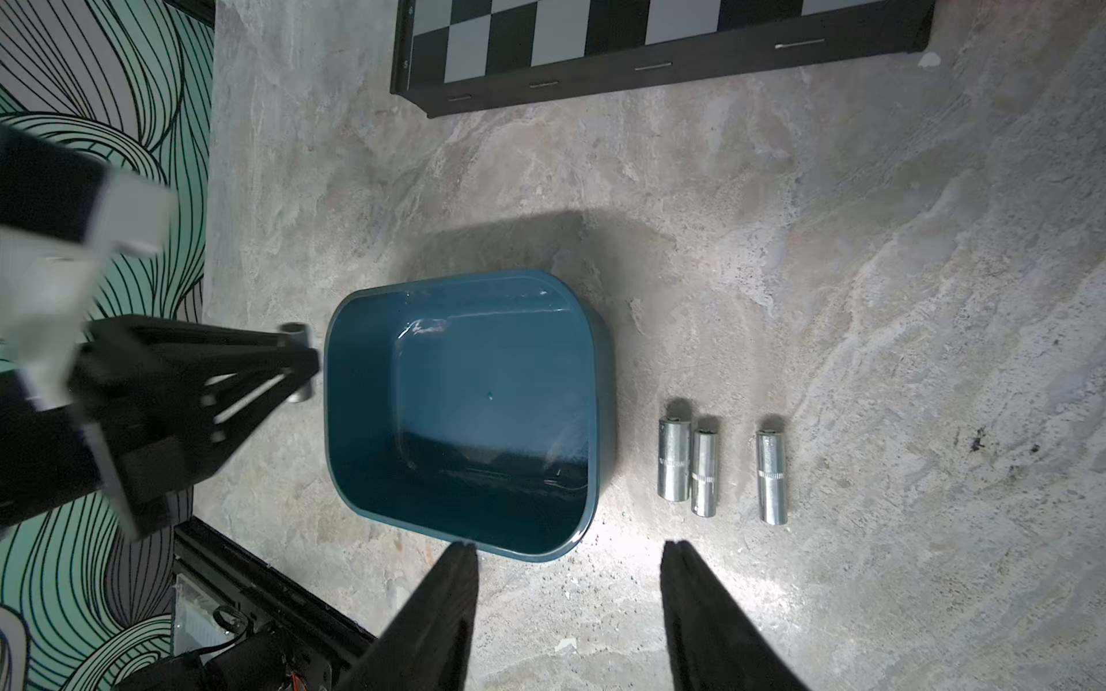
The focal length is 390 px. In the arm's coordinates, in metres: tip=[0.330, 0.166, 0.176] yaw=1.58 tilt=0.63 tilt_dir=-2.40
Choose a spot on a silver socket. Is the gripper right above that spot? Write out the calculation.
Silver socket: pixel (674, 450)
Spot straight below the gripper: (679, 428)
Offset right in the image ≈ -0.003 m
Offset up in the image ≈ -0.012 m
Image right, in the arm's axes = (cos(yaw), sin(yaw)) = (cos(1.58), sin(1.58)) = (-0.009, 1.000)
Image up, in the arm's axes = (-sin(yaw), cos(yaw)) = (-1.000, -0.009)
Move = offset right × image right + offset up × image up = -0.003 × (-0.009, 1.000) + (-0.012) × (-1.000, -0.009) = (0.012, -0.003) m
Goal = tip + move = (0.330, 0.166) + (0.012, -0.003) = (0.342, 0.163) m
Distance to move = √(0.012² + (-0.003)²) = 0.012 m
Lined up (within 0.02 m)? 0.012 < 0.02, so yes
